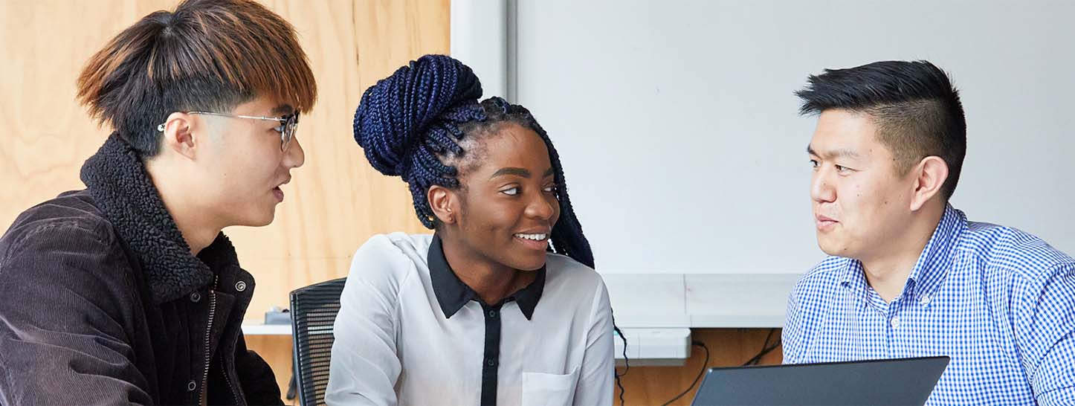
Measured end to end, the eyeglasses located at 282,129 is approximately 14 centimeters.
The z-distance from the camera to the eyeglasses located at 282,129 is 160 centimeters.
